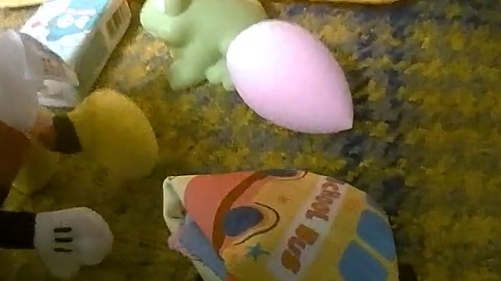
the pink egg-shaped sponge aperture needed	36 millimeters
longest side of the pink egg-shaped sponge	53 millimeters
estimated depth of the pink egg-shaped sponge	167 millimeters
